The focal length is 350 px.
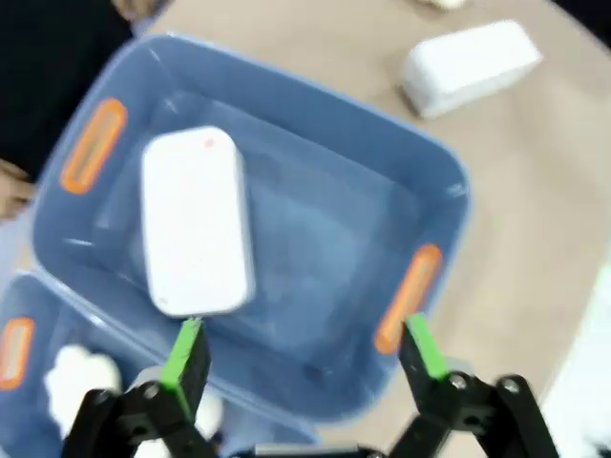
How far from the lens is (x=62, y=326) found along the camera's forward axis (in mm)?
264

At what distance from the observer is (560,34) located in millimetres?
330

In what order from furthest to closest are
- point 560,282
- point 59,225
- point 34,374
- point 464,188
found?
point 560,282 → point 34,374 → point 59,225 → point 464,188

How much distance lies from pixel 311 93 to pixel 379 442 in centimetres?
29.8

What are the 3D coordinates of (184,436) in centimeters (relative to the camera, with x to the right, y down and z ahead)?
(-3.2, 5.4, 7.7)

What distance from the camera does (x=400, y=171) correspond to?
26.3 cm

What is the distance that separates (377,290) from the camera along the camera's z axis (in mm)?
279

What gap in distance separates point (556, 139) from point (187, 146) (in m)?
0.381

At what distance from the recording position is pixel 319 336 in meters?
0.273

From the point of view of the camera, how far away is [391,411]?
27.9cm

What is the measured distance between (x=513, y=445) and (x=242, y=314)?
22.7 centimetres

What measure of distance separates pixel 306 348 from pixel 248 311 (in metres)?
0.056

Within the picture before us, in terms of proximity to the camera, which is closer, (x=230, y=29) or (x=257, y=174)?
(x=257, y=174)

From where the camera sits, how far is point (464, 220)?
7.80 inches

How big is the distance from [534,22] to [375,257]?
1.305 ft

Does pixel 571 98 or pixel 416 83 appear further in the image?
pixel 571 98

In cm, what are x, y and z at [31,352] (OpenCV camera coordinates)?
(-25.4, 11.0, 23.7)

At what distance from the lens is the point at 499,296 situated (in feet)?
0.960

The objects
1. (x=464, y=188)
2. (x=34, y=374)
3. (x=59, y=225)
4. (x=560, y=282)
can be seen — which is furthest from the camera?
(x=560, y=282)

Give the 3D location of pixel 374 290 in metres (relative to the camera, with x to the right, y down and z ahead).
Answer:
(0.058, 0.046, 0.279)

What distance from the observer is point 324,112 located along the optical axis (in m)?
0.232

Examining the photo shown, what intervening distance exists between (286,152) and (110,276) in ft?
0.607
